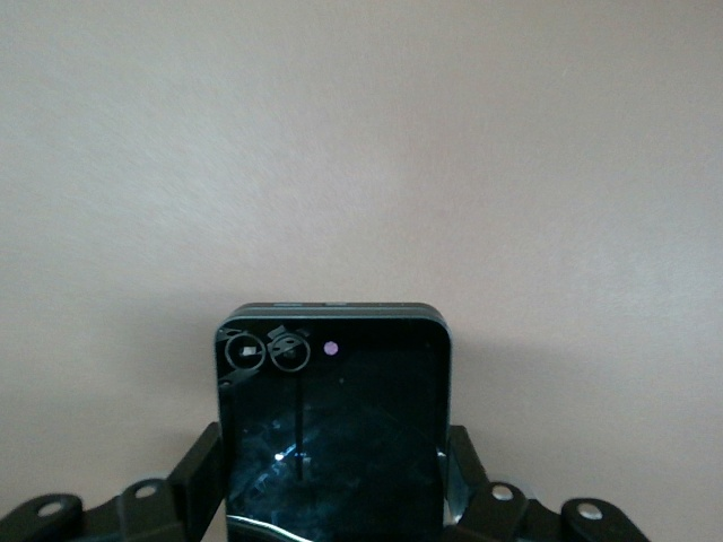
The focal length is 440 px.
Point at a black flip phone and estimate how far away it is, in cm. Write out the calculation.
Pixel: (334, 388)
Edges: (221, 422), (447, 422)
Span in pixels = 447 - 221 = 226 px
Real span ≈ 6.8 cm
Depth = focal length * real span / span in pixels = 440 * 6.8 / 226 = 13.2 cm
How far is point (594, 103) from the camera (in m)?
0.212
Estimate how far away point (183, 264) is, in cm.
19.1
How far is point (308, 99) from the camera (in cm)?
19.4
